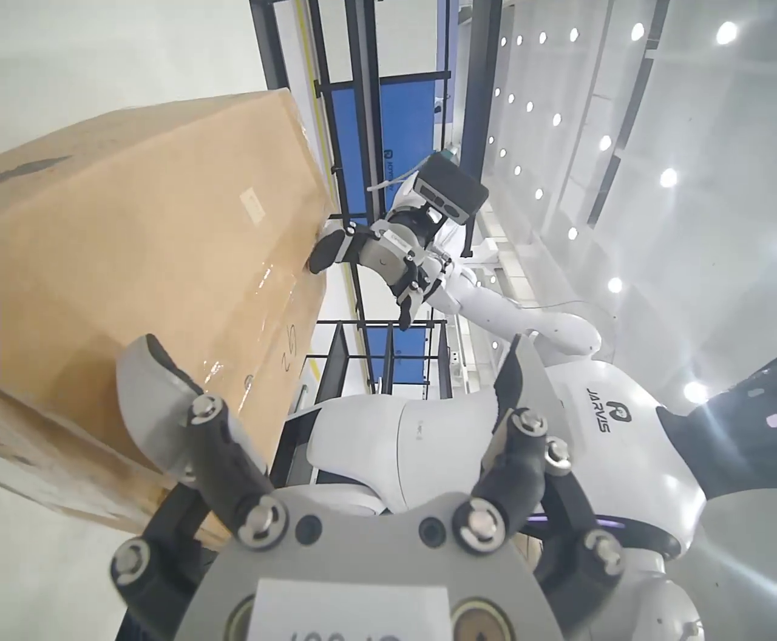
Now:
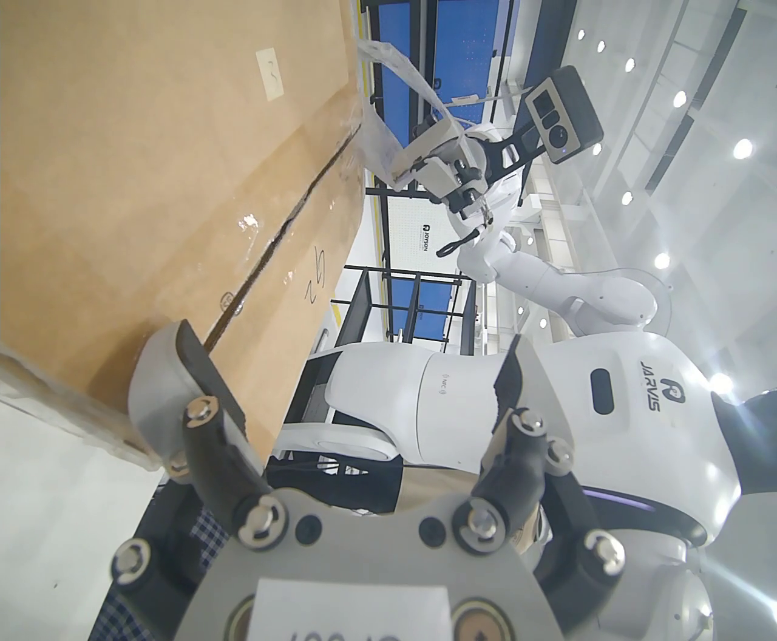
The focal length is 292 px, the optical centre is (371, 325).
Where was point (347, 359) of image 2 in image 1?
[327, 416]
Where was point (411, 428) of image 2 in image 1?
[394, 478]
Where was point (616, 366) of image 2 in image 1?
[567, 395]
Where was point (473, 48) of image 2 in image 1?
[415, 122]
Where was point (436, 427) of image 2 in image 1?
[417, 473]
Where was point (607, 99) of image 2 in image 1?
[541, 151]
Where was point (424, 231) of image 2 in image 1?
hidden
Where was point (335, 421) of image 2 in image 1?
[319, 481]
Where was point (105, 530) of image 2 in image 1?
[100, 612]
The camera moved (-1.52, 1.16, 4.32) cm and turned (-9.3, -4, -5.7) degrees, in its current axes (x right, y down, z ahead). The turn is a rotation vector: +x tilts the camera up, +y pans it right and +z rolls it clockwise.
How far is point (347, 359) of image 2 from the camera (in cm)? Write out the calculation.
Match in image 1: (327, 416)
Lens distortion: small
With the camera's turn undone = (327, 416) rotated by (9.3, 4, 5.7) degrees = (343, 362)
Parallax in x = 343 − 347 = -4 px, too small to triangulate
Depth by eye ≈ 62.1 cm
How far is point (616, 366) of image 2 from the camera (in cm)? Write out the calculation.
Match in image 1: (567, 395)
Lens distortion: too large to triangulate
Depth by eye ≈ 38.9 cm
